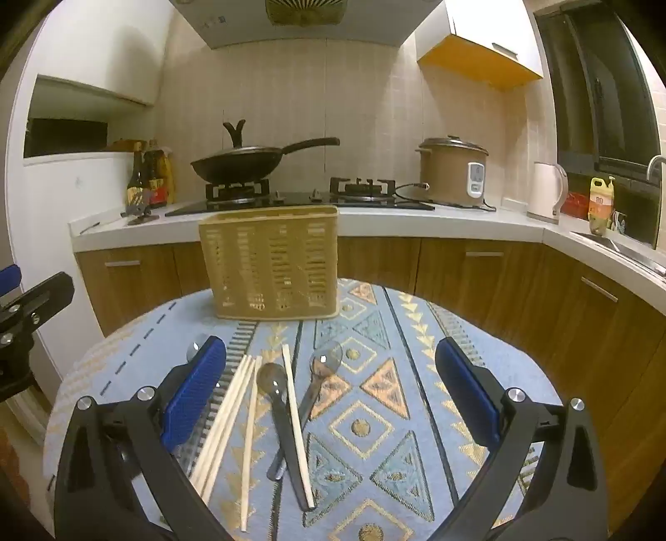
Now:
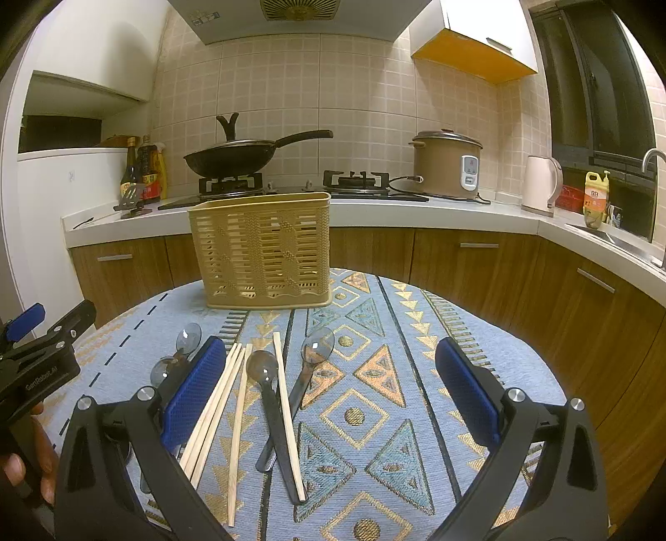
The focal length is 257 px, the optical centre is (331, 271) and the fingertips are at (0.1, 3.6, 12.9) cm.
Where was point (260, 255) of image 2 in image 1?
[269, 267]
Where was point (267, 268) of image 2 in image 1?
[276, 280]
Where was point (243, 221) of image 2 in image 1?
[252, 235]
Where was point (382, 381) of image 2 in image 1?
[387, 394]
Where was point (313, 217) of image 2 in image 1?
[321, 230]
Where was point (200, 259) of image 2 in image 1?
[209, 269]
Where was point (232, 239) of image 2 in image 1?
[241, 250]
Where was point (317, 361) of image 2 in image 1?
[325, 374]
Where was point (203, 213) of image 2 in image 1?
[212, 226]
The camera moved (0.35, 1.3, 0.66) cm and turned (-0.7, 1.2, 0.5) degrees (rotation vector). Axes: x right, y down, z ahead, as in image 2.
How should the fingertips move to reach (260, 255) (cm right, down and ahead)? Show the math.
Same point in image 1: (269, 267)
Lens distortion: small
Corrected for the turn = (269, 267) rotated by (0.7, -1.2, -0.5) degrees = (263, 264)
Shift in y = 264 - 255 = 9 px, too small to triangulate
Estimated depth ≈ 30.6 cm
Right of the camera ≈ -8.7 cm
Down from the camera ≈ -1.9 cm
Offset = (right, down, depth) - fingertips = (-8.7, -1.9, 30.6) - (0.1, 3.6, 12.9) = (-8.8, -5.5, 17.7) cm
Between the fingers? no
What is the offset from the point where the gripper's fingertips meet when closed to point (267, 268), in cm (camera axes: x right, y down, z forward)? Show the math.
Same point in image 1: (276, 280)
Lens distortion: small
Corrected for the turn = (276, 280) rotated by (0.7, -1.2, -0.5) degrees = (270, 277)
Shift in y = 277 - 268 = 9 px, too small to triangulate
Estimated depth ≈ 31.4 cm
Right of the camera = (x - centre x) * depth / focal length = (267 - 331) * 31.4 / 257 = -7.8 cm
Down from the camera = (y - centre y) * depth / focal length = (268 - 271) * 31.4 / 257 = -0.4 cm
Offset = (right, down, depth) - fingertips = (-7.8, -0.4, 31.4) - (0.1, 3.6, 12.9) = (-7.9, -4.0, 18.5) cm
Between the fingers? no
